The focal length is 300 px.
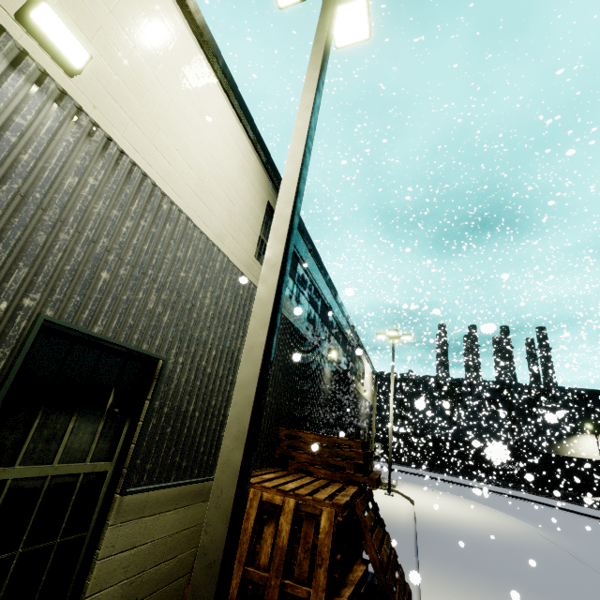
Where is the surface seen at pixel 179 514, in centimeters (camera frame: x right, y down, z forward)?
(-167, 298, 417)

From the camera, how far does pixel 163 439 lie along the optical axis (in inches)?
154

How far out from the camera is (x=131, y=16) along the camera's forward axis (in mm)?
3443

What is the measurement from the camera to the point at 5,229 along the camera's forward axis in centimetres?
238

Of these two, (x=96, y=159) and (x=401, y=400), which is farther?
(x=401, y=400)

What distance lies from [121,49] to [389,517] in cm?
1602

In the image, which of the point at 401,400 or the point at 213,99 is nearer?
the point at 213,99

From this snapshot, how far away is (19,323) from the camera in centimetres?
247

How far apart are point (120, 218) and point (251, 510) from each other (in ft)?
14.6

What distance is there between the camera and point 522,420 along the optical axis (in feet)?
167

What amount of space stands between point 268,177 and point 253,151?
0.73 meters

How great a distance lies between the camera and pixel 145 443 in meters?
3.64

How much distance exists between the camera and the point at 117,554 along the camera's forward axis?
330 centimetres

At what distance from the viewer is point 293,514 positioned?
4.53m

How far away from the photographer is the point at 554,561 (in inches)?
368

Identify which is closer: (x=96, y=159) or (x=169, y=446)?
(x=96, y=159)

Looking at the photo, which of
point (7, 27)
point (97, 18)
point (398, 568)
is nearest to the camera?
point (7, 27)

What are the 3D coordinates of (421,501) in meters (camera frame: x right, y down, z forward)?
(6.69, 11.08, 16.53)

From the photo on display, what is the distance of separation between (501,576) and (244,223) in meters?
10.4

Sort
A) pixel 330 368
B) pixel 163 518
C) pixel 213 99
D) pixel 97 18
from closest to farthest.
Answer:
1. pixel 97 18
2. pixel 163 518
3. pixel 213 99
4. pixel 330 368

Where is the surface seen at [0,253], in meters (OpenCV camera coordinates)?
(-2.35, -0.36, 2.35)

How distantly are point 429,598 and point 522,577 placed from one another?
381 centimetres

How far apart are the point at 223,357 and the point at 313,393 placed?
5.39 meters
